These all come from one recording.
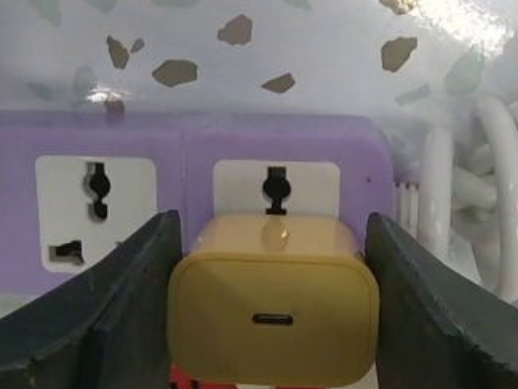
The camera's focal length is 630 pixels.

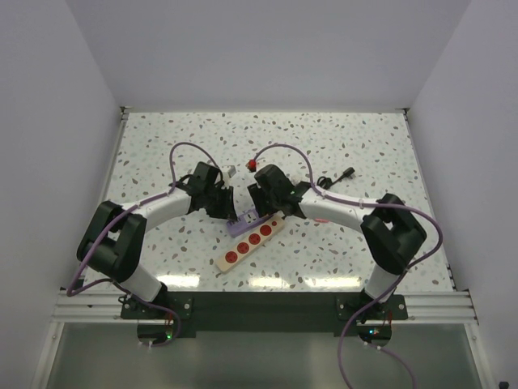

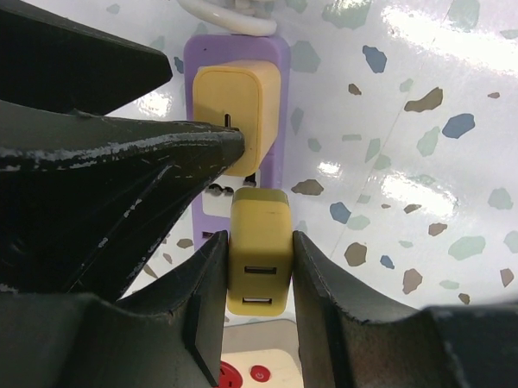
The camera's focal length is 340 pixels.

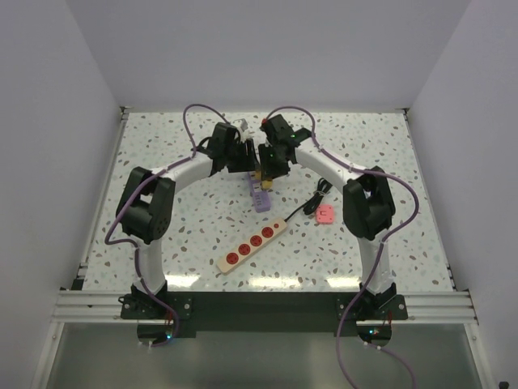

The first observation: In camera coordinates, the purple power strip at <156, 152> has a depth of 168 millimeters.
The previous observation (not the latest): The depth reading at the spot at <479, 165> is 183 millimeters.
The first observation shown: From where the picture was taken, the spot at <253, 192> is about 169 millimeters away.
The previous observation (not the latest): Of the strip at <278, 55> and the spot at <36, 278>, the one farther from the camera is the strip at <278, 55>.
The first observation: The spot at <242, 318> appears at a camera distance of 127 millimeters.
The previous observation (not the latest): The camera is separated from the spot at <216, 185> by 193 millimeters.
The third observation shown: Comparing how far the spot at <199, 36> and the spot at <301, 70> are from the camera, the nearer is the spot at <199, 36>.
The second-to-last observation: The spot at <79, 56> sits 123 millimeters from the camera.
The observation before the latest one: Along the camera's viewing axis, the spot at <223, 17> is 146 millimeters out.
